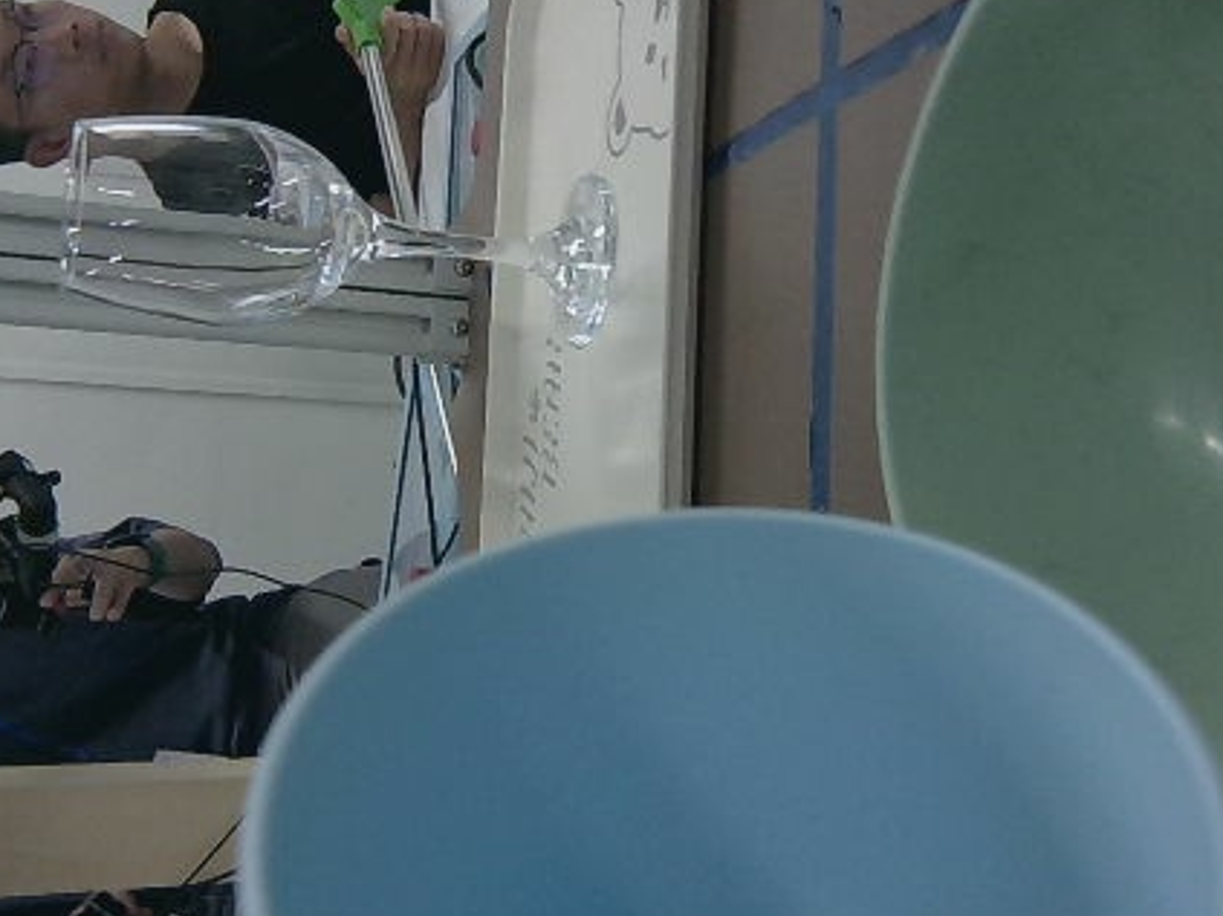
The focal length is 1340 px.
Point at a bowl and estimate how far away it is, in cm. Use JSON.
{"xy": [1209, 296], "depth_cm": 20.5}
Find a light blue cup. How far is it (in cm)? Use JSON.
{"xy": [625, 758], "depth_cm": 17.5}
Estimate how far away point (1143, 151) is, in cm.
20.7
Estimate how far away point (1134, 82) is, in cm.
20.3
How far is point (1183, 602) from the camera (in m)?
0.195
